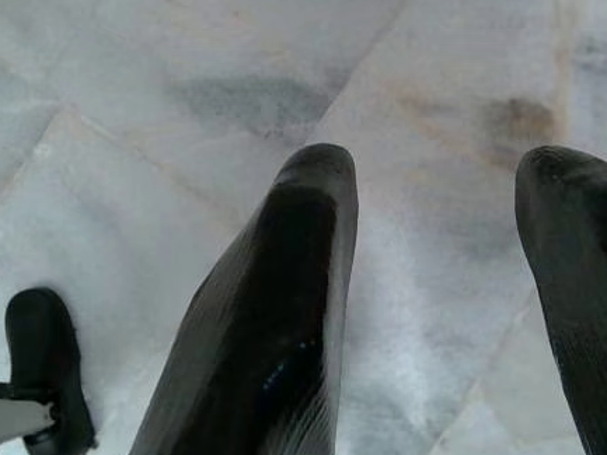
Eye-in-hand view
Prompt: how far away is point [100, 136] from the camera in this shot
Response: approximately 70.1 cm

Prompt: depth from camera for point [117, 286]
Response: approximately 68.6 cm

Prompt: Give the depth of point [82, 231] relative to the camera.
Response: approximately 69.3 cm

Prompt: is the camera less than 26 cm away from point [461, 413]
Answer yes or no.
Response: no

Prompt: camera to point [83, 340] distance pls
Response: approximately 68.5 cm

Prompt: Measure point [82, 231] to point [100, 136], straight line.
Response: approximately 11.7 cm

